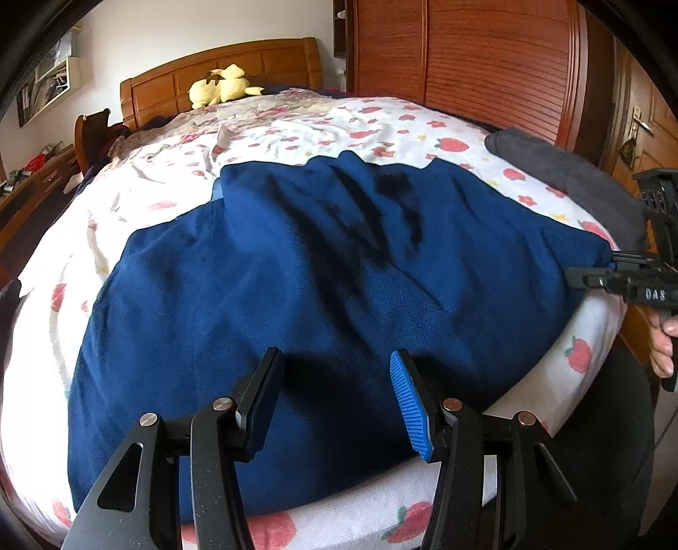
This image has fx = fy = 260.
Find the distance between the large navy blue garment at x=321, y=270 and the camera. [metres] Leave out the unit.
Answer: 0.147
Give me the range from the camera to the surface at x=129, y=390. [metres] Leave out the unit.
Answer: 0.106
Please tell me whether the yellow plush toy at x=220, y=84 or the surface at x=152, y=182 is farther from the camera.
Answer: yellow plush toy at x=220, y=84
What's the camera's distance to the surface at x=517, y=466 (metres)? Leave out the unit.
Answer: 0.045
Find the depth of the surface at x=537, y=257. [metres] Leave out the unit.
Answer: 0.156
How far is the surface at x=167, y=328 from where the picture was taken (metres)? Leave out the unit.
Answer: 0.136
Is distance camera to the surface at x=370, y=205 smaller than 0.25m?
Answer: Yes
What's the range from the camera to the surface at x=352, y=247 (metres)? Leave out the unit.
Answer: 0.164
